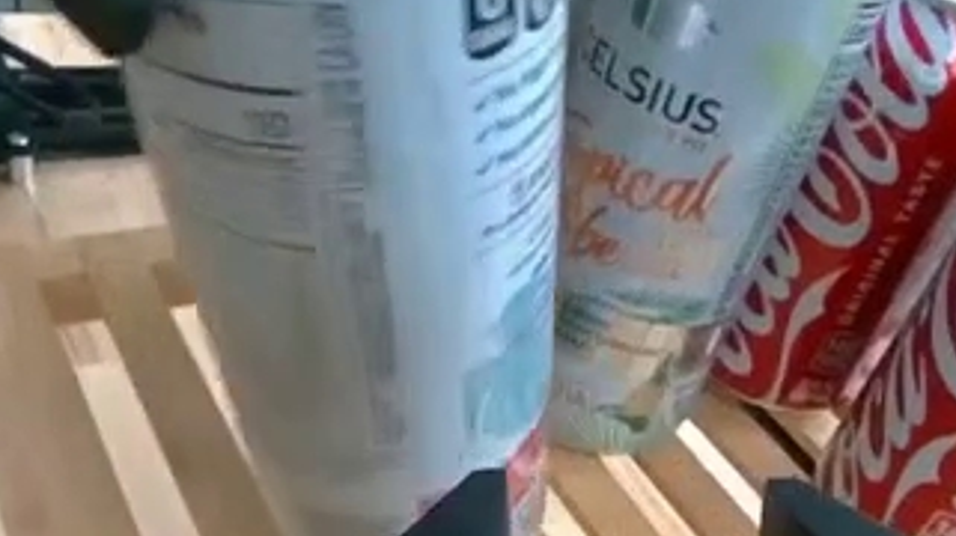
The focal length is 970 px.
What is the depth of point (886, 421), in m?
0.222
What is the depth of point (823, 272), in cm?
24.5
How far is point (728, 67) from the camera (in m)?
0.178
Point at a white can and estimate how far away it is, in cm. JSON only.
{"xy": [346, 67], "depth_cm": 9.6}
